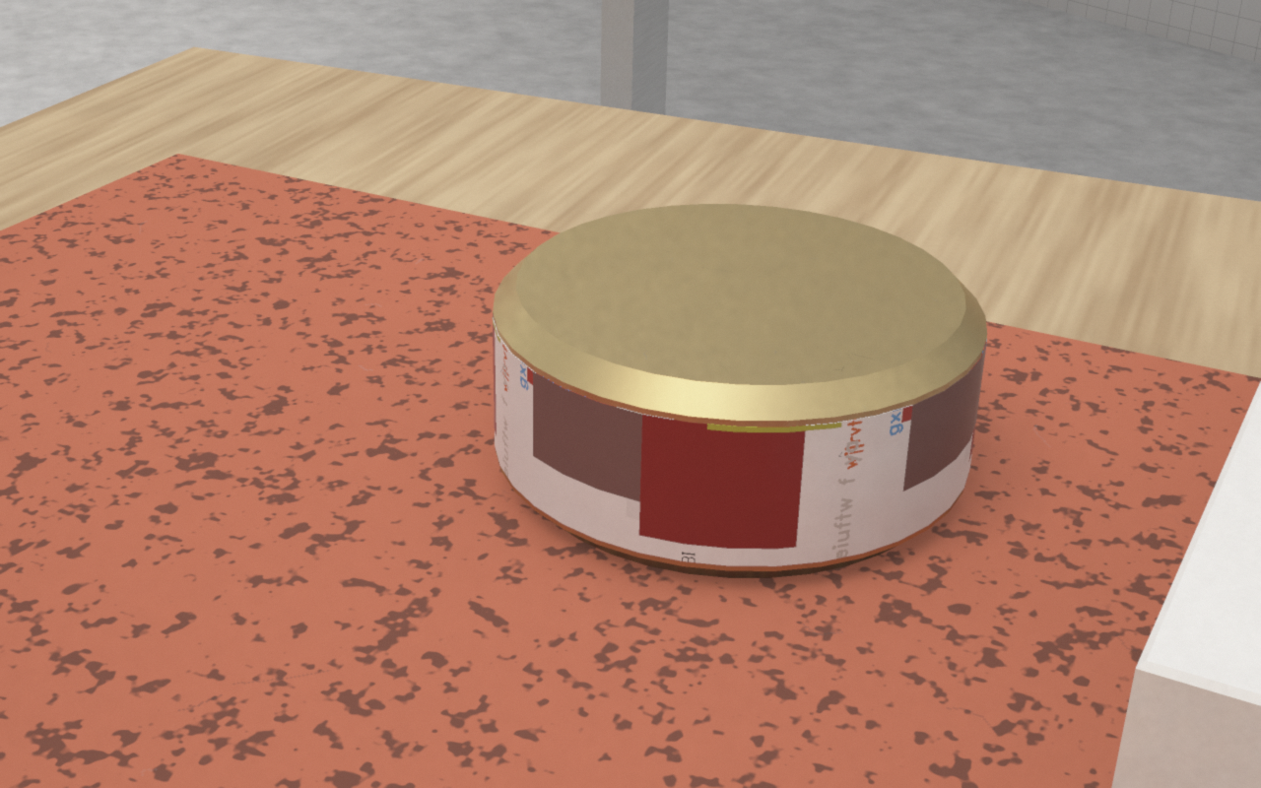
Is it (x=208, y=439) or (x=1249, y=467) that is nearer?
(x=1249, y=467)

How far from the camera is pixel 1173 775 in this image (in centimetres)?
17.4

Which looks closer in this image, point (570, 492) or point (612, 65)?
point (570, 492)

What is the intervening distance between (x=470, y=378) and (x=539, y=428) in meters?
0.06

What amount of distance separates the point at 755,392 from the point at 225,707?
9.0cm

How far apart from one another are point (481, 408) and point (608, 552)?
0.06 meters

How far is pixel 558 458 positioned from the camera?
0.27m

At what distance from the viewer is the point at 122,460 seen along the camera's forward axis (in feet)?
0.97

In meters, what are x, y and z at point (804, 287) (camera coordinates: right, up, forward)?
(0.030, 0.018, 0.284)

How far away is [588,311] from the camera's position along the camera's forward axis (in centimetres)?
27.3

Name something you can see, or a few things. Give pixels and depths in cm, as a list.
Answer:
- can [736,388]: 25.1 cm

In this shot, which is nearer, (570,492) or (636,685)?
(636,685)

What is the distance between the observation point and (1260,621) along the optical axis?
0.18 metres

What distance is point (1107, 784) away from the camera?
224mm

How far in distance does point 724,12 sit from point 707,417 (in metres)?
3.41

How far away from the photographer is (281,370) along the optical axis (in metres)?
0.33

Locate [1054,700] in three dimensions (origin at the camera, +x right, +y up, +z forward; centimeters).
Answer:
(6.2, -4.5, 24.1)

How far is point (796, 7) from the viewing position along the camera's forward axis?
360.7 cm
